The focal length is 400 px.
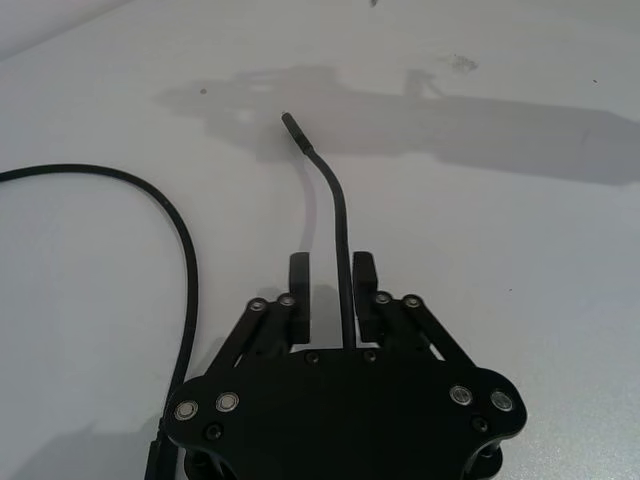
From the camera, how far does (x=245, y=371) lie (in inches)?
4.31

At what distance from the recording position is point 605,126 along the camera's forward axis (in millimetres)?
230

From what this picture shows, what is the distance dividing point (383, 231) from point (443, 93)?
11.7 cm

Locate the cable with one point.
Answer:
(336, 199)

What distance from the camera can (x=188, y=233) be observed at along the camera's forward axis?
0.731 feet

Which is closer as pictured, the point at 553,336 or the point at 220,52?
the point at 553,336

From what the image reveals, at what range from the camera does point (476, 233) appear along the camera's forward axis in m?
0.202

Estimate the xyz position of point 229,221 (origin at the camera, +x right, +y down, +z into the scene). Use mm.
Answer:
(-51, -12, 225)

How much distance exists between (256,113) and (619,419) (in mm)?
254

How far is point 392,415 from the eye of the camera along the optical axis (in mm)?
96

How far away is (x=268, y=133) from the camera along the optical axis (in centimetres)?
25.8

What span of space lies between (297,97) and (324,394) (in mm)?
222

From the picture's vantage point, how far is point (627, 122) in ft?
0.756

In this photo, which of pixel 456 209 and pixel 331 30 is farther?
pixel 331 30

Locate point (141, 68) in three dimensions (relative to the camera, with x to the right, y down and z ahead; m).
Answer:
(-0.144, -0.140, 0.316)

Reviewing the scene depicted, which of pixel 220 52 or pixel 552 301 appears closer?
pixel 552 301

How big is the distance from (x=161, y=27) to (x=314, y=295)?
0.303 metres

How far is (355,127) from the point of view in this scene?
25.1cm
